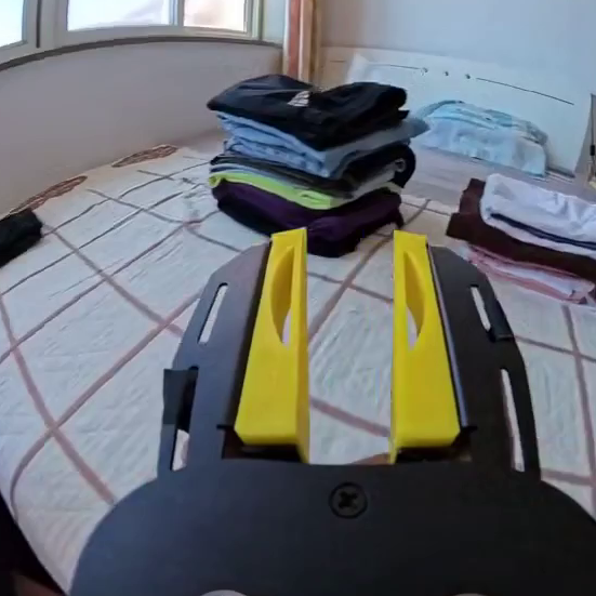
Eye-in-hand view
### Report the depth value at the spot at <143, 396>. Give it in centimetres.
Estimated at 30 centimetres.

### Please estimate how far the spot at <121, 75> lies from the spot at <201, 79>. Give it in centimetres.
About 43 centimetres.

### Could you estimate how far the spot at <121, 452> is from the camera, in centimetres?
Depth: 25 centimetres.

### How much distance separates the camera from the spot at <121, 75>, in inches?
I'd estimate 36 inches.

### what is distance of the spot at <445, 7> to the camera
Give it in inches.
Looks like 44 inches.

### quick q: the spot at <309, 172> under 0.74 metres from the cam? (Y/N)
Y

